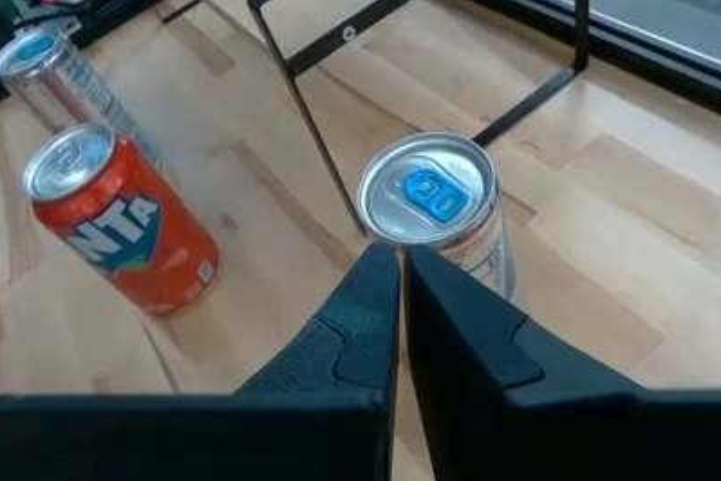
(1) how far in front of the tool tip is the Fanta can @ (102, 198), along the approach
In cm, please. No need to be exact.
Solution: The Fanta can @ (102, 198) is 18 cm ahead.
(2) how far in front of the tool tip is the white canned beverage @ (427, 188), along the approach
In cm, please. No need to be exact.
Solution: The white canned beverage @ (427, 188) is 10 cm ahead.
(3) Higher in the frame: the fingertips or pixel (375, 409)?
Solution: The fingertips are higher in the frame.
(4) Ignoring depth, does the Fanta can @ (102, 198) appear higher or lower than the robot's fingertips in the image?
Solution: In the image, the Fanta can @ (102, 198) appears higher than the robot's fingertips.
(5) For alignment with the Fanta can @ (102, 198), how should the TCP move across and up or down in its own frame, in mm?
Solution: The alignment correction needed for the Fanta can @ (102, 198) in gripper coordinates is 142 mm left and 63 mm down.
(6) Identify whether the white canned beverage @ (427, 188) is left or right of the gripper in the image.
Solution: Hmm, right.
